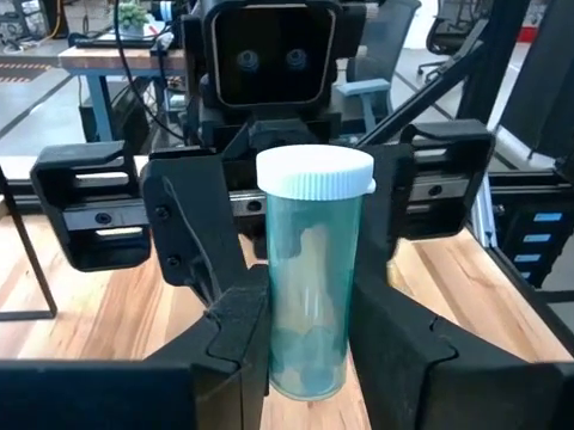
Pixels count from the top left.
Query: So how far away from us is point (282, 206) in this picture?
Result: About 0.09 meters
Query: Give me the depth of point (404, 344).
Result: About 0.07 meters
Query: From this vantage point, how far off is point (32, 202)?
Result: About 0.53 meters
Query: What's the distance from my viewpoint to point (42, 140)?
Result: About 2.59 meters
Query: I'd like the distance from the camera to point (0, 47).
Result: About 4.48 meters
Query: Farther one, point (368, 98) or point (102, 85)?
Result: Point (368, 98)
